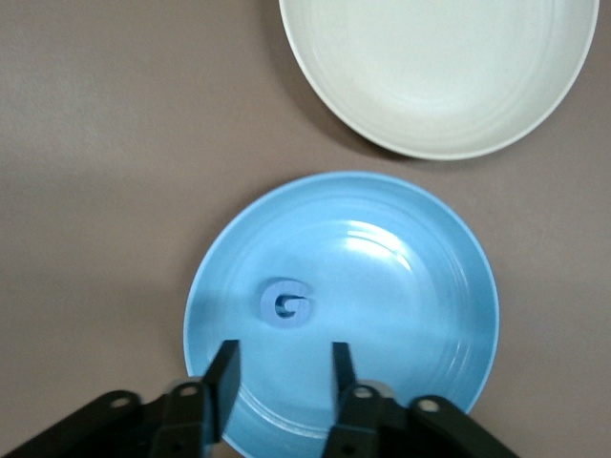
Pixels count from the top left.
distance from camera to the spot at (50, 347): 229 millimetres
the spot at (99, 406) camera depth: 109 millimetres
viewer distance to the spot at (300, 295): 237 millimetres
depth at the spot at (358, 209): 234 millimetres
